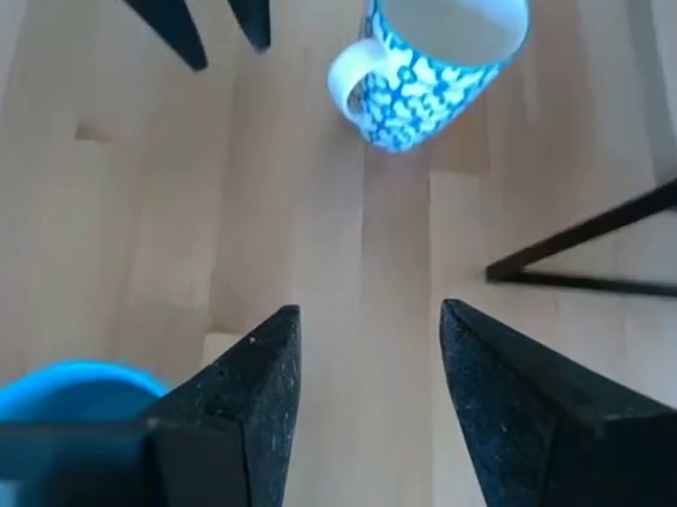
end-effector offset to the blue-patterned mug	Right by 3.3 cm, up by 5.9 cm and forward by 14.4 cm.
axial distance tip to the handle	15.3 cm.
